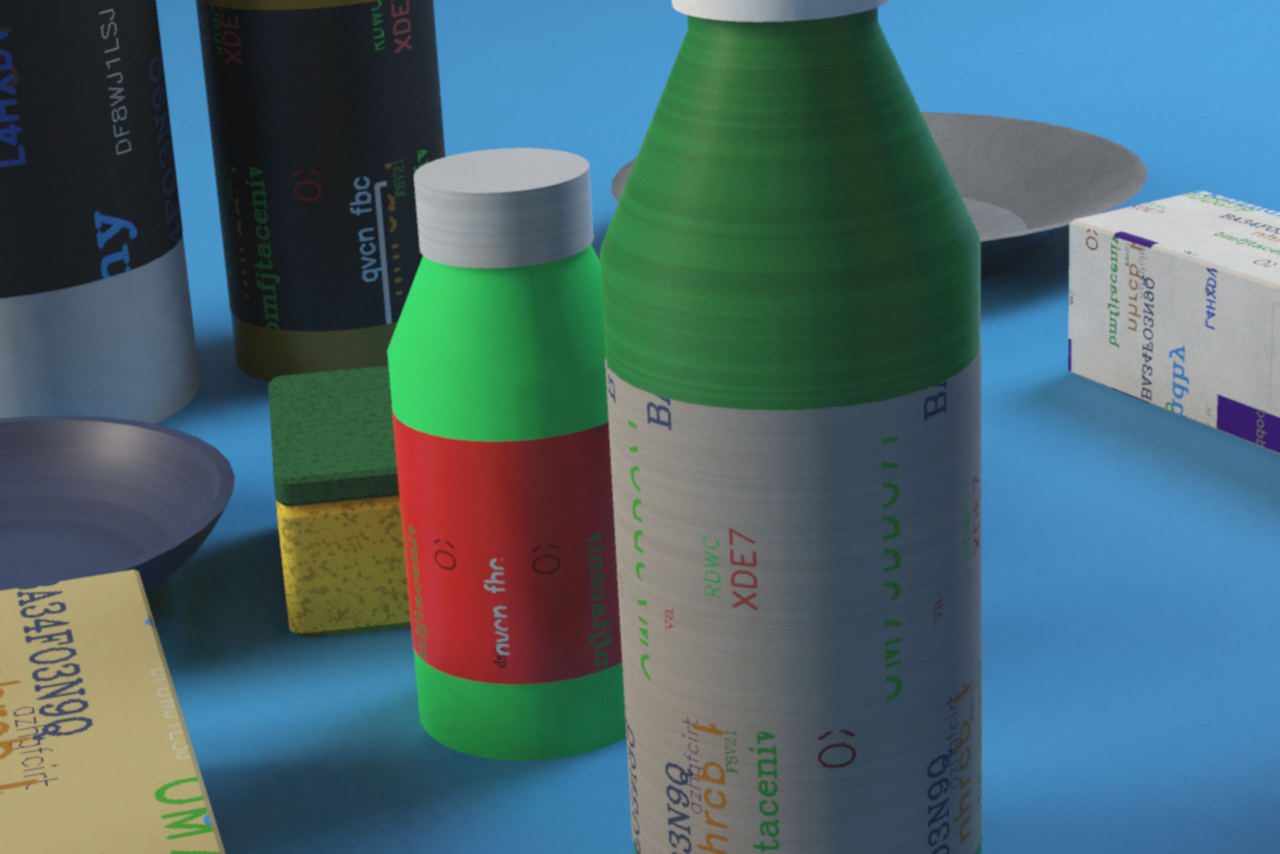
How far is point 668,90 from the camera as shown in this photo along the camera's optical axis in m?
0.342

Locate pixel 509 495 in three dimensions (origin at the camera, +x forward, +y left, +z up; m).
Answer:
(0.424, 0.022, -0.012)

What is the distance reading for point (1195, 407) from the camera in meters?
0.581

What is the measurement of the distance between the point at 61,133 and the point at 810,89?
29.6 centimetres

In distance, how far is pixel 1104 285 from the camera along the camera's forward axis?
600mm

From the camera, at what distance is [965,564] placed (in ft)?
1.167

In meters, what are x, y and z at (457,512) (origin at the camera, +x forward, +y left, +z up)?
(0.428, 0.031, -0.015)

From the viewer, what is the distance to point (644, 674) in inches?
14.26

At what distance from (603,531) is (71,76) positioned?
0.216 meters

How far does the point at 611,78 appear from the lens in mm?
963

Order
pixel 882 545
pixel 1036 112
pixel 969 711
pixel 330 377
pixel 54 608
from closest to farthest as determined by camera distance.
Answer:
pixel 882 545 → pixel 969 711 → pixel 54 608 → pixel 330 377 → pixel 1036 112

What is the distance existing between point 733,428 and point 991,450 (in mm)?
246

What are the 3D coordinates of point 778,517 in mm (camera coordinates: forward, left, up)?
(339, -19, -12)

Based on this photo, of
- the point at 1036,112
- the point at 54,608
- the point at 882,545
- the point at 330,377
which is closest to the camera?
the point at 882,545

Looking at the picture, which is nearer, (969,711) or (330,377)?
(969,711)

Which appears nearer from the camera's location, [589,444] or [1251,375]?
[589,444]

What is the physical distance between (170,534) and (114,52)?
0.129m

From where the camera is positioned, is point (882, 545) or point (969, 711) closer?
point (882, 545)

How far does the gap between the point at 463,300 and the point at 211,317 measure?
29.2 centimetres

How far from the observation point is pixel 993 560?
0.514 meters

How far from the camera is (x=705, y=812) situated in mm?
360

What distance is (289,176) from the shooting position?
0.618m

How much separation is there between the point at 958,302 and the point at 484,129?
56.9 cm
